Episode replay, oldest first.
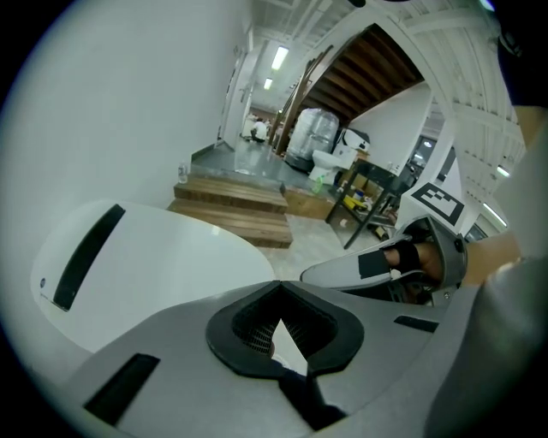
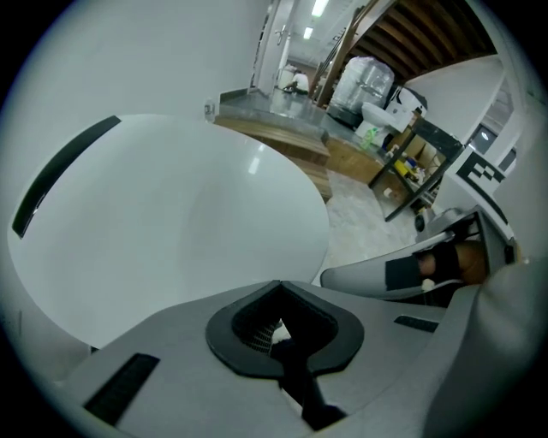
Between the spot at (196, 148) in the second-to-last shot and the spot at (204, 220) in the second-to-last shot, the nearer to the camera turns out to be the spot at (204, 220) in the second-to-last shot.
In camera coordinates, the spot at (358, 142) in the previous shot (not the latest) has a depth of 1.84 m.
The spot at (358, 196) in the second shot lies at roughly 1.06 m from the camera.
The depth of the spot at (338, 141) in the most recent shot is 0.94 m.
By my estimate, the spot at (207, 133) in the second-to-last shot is 1.31 m from the camera.
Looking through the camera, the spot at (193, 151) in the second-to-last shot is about 1.09 m away.
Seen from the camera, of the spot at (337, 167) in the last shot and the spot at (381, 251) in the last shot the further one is the spot at (337, 167) in the last shot.
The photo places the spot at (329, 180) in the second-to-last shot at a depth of 1.98 m.
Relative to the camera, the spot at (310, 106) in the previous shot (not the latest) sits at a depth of 2.23 m.
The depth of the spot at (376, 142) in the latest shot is 1.35 m.
